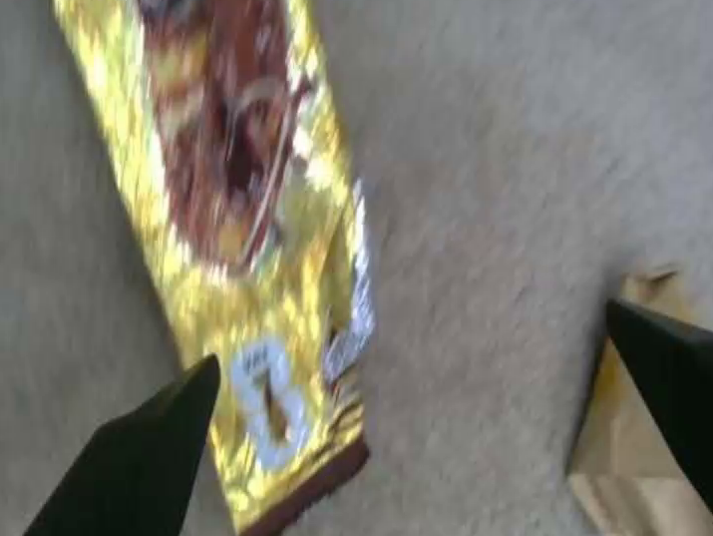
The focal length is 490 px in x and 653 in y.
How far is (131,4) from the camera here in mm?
139

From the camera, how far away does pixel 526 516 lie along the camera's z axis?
21.2 centimetres

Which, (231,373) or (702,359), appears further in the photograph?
(231,373)

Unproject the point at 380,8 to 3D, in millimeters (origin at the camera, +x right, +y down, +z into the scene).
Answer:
(9, -72, 180)

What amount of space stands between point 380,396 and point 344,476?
0.026 meters

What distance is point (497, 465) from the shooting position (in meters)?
0.205

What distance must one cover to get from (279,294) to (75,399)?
6.2cm

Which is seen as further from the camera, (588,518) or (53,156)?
(588,518)

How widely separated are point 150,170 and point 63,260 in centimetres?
3.2

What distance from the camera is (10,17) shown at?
13.8 cm

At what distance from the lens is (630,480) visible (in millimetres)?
200

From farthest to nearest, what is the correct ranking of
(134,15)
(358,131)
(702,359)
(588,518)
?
(588,518), (358,131), (134,15), (702,359)

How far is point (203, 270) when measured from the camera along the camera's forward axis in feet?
0.477

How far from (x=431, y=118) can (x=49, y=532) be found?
0.154 meters

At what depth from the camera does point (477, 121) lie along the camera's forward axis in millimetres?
197

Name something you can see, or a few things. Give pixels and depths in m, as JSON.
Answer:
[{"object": "tan scrap", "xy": [661, 504], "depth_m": 0.197}]

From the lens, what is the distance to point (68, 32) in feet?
0.444

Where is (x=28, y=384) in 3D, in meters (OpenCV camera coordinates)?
(-0.092, 0.024, 0.142)
